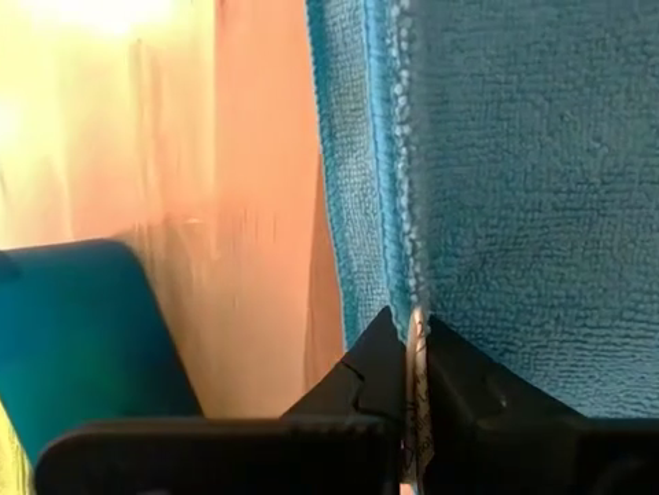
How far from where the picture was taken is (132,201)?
0.195m

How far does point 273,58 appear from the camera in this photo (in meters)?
0.143

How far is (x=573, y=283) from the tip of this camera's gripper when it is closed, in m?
0.044

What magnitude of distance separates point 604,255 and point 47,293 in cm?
18.2

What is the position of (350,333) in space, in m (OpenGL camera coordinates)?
(0.008, -0.030, -0.153)

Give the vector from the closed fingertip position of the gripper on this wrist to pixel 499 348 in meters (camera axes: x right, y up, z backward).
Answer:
(0.027, -0.008, -0.010)

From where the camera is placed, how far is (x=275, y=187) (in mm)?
155

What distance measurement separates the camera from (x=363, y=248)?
0.463 ft

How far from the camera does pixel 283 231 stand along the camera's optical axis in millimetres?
158

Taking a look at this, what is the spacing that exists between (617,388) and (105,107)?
0.207 m

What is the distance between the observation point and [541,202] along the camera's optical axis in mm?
107

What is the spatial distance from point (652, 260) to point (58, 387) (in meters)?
0.190

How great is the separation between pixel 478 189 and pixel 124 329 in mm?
152

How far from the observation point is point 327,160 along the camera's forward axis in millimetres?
140

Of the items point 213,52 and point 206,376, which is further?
point 206,376

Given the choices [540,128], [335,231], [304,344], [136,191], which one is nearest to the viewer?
[540,128]

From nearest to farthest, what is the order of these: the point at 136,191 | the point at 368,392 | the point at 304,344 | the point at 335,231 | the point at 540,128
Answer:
the point at 368,392 < the point at 540,128 < the point at 335,231 < the point at 304,344 < the point at 136,191

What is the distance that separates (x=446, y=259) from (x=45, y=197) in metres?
0.204

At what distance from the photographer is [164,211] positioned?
0.613 ft

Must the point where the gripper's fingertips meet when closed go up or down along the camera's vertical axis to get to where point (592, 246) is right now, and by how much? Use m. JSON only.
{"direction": "up", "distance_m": 0.020}

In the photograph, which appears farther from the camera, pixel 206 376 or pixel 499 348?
pixel 206 376

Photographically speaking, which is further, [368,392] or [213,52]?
[213,52]

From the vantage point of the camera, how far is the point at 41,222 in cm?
23.5

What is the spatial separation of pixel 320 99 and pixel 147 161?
8.5 centimetres

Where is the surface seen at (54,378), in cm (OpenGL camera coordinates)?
(-9.6, -4.6, -16.3)

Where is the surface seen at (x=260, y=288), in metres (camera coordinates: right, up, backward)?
(-0.026, -0.015, -0.170)

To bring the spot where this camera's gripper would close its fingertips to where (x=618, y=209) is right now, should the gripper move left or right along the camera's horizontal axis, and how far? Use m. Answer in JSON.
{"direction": "right", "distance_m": 0.049}
